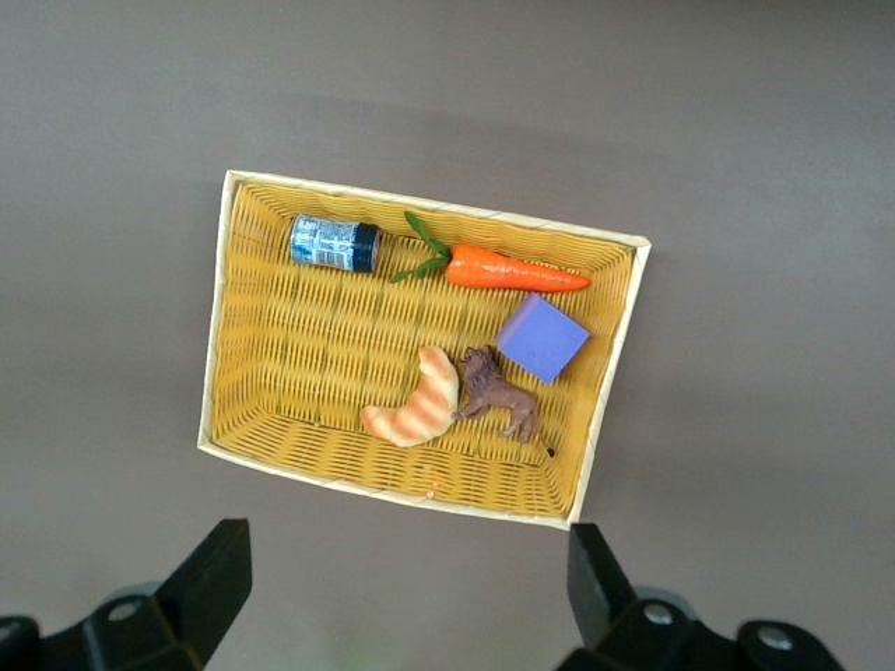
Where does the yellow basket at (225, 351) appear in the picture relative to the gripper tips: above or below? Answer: above
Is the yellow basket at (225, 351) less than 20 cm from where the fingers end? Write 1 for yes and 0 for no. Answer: 0
